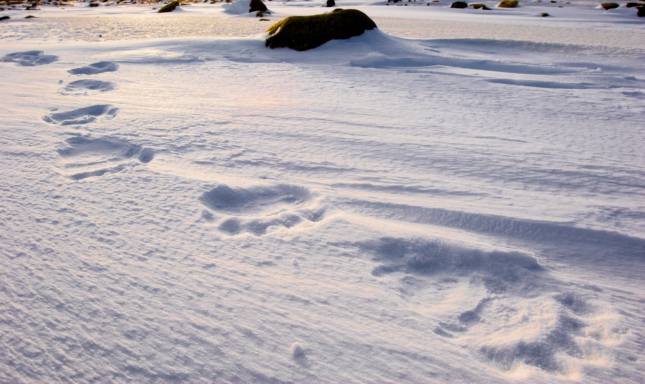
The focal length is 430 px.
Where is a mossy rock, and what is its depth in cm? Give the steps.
Pixel: (317, 28)
Opposite edges: (267, 37), (373, 21)
Span in pixels = sqrt((373 - 267)^2 + (37 - 21)^2) = 107 px
True span ≈ 63.8 cm
Distance from the camera = focal length * true span / span in pixels = 430 * 63.8 / 107 = 256.4 cm
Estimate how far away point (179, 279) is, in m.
0.75
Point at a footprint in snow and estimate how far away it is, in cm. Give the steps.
Pixel: (260, 207)
Opposite edges: (204, 211), (323, 207)
Span in pixels = sqrt((323 - 204)^2 + (211 - 207)^2) = 119 px
True span ≈ 26.6 cm
Distance from the camera = focal length * true span / span in pixels = 430 * 26.6 / 119 = 96.1 cm
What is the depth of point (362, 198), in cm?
98.0
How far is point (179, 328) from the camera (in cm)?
67.4
